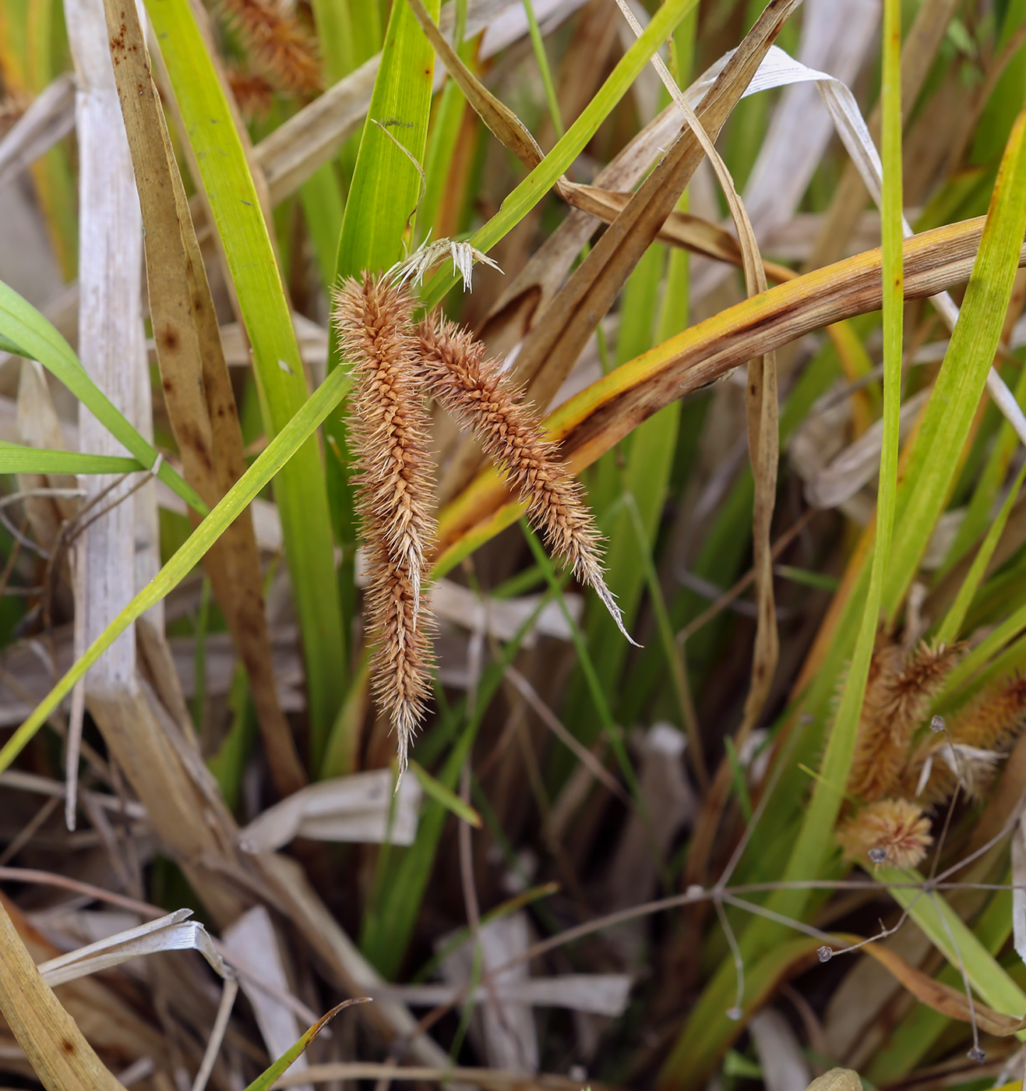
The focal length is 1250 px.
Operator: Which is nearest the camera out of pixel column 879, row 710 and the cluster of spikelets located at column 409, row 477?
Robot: It's the cluster of spikelets located at column 409, row 477.
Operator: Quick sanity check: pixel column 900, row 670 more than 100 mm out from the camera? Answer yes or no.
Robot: Yes
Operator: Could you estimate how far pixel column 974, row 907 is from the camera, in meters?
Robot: I'd say 0.216 m.
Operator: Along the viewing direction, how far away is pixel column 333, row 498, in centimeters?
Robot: Pixel column 333, row 498 sits about 20.3 cm away.
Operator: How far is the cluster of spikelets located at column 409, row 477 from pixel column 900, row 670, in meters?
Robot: About 0.088 m.
